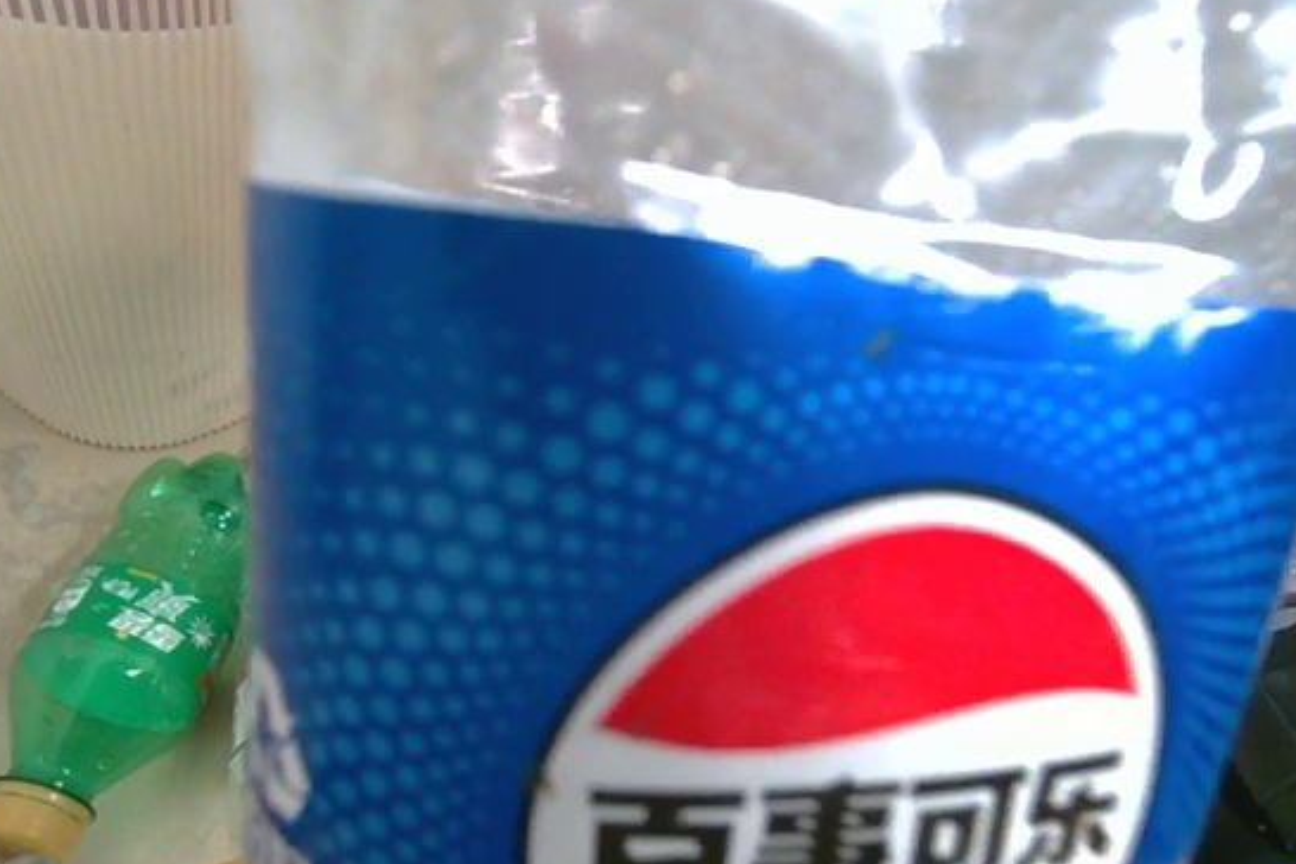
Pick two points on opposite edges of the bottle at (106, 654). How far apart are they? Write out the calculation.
Real size ≈ 6.0 cm
Edge pixels: (43, 613), (199, 714)
Size in pixels = √((199 - 43)² + (714 - 613)²) = 186 px
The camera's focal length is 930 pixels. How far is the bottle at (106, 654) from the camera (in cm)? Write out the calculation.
Depth = focal length × real size / size in pixels = 930 × 6.0 / 186 = 30.0 cm
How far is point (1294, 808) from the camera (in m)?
0.333
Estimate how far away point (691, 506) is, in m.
0.046
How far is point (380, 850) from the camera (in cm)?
5.1
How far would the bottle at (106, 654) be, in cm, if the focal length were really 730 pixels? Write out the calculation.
Depth = focal length × real size / size in pixels = 730 × 6.0 / 186 = 23.5 cm
